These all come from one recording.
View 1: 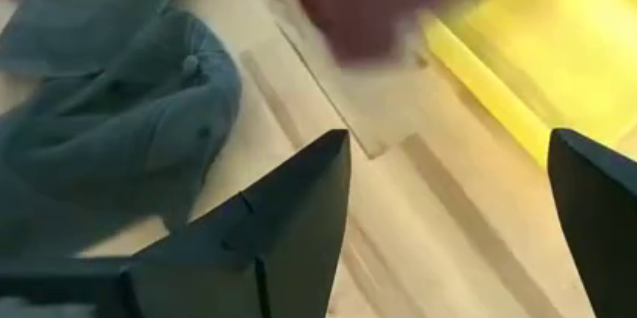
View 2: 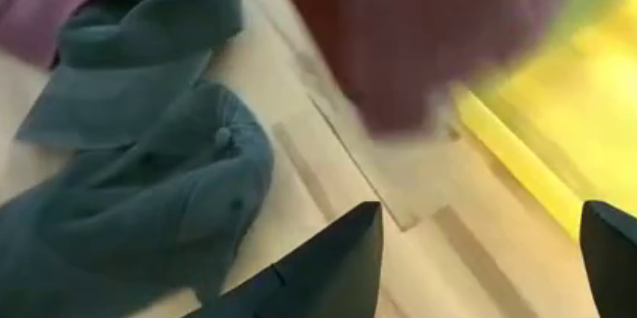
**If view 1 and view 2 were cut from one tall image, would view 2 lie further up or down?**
up

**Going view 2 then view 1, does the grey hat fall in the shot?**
no

